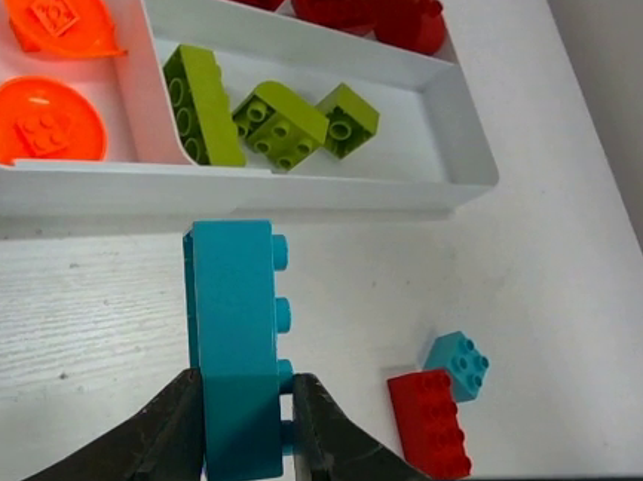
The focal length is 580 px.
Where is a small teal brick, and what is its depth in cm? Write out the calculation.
Position in the image: (453, 351)
Edges: (435, 341), (480, 388)
Apparent span = √((480 - 435)² + (388 - 341)²) = 65 px
Real span ≈ 4.0 cm
Depth = focal length × real span / apparent span = 580 × 4.0 / 65 = 35.7 cm
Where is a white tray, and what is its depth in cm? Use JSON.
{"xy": [428, 161], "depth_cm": 42.8}
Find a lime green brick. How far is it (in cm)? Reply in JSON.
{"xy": [193, 74], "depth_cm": 27.0}
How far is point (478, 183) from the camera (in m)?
0.424
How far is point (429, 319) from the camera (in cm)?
38.1
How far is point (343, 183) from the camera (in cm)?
31.3
